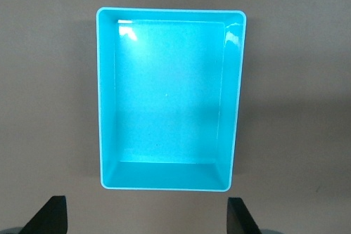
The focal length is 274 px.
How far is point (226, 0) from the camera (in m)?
0.524
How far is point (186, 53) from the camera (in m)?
0.548
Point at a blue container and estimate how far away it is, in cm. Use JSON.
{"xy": [169, 99], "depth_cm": 56.9}
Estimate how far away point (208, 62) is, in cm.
55.2
